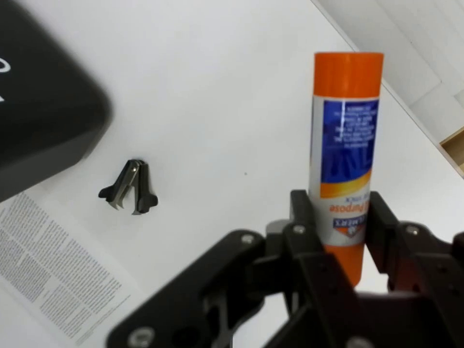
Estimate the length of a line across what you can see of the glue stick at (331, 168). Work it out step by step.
True size ≈ 2.6 cm
Edge pixels: (309, 167), (372, 170)
Size in the image = √((372 - 309)² + (170 - 167)²) = 63 px
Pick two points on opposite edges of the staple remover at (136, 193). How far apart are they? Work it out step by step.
True size ≈ 4.7 cm
Edge pixels: (118, 176), (152, 207)
Size in the image = √((152 - 118)² + (207 - 176)²) = 46 px
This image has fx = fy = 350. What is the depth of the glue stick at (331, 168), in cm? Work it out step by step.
Depth = focal length · true size / size in the image = 350 · 2.6 / 63 = 14.4 cm
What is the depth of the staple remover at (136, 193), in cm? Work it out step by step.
Depth = focal length · true size / size in the image = 350 · 4.7 / 46 = 35.8 cm
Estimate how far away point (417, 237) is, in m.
0.12
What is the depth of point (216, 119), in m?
0.33
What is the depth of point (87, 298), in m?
0.49
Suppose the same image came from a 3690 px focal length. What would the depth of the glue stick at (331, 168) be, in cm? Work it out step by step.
Depth = focal length · true size / size in the image = 3690 · 2.6 / 63 = 152.3 cm
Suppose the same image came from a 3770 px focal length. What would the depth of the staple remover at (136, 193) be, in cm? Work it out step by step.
Depth = focal length · true size / size in the image = 3770 · 4.7 / 46 = 385.2 cm
